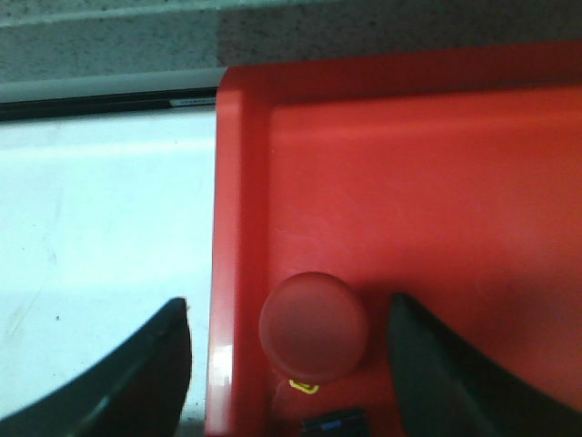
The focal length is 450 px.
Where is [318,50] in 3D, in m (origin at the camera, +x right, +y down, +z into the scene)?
(0.013, -0.069, 0.197)

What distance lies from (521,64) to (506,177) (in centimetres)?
5.7

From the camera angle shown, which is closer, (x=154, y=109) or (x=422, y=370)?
(x=422, y=370)

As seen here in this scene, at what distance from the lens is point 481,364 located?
8.2 cm

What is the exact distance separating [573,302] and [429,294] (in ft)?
0.222

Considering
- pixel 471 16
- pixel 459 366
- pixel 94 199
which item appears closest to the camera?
pixel 459 366

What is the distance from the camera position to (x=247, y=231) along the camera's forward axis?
220mm

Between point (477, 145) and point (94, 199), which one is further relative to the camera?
point (94, 199)

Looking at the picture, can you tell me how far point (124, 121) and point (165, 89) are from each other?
0.112ft

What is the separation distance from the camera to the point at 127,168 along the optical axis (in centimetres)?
26.4

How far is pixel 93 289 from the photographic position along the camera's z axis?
0.248 m

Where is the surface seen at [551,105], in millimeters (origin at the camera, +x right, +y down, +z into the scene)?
(141, -55, 242)

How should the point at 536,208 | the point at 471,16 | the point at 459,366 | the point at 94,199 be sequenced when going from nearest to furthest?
the point at 459,366, the point at 471,16, the point at 536,208, the point at 94,199

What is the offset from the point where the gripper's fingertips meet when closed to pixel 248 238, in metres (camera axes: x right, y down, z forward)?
(-0.022, -0.017, 0.102)

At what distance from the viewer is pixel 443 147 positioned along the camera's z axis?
24.4cm

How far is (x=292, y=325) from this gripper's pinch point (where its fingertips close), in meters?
0.040

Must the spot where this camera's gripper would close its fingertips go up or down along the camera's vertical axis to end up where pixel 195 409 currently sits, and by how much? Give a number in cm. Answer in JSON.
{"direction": "down", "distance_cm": 6.8}

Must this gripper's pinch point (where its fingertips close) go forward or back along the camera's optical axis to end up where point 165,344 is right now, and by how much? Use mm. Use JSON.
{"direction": "back", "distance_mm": 23}

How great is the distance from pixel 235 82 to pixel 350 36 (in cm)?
6.9

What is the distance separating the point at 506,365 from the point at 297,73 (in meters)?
0.174

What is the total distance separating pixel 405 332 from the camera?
0.335 feet

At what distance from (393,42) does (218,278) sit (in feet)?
0.425

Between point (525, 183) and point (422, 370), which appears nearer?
point (422, 370)

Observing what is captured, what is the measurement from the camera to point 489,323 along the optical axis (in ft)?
0.724

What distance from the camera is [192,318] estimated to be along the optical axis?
0.238 meters

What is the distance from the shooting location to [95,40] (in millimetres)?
187

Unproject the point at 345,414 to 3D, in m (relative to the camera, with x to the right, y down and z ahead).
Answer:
(0.026, 0.094, 0.206)
